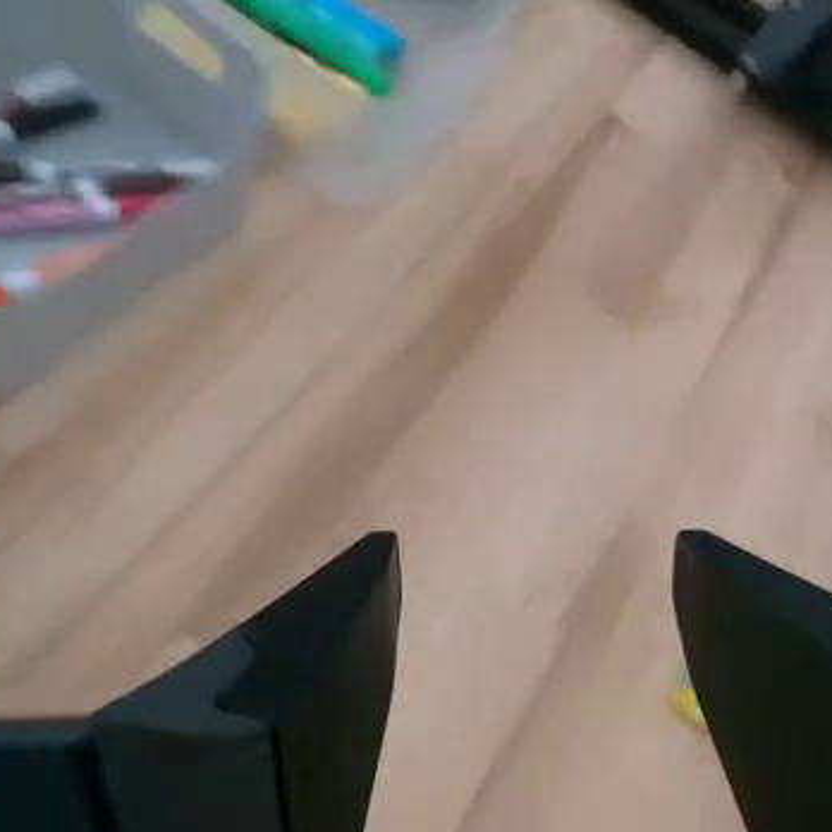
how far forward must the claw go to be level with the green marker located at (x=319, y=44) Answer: 39.8 cm
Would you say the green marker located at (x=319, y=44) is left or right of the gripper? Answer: left
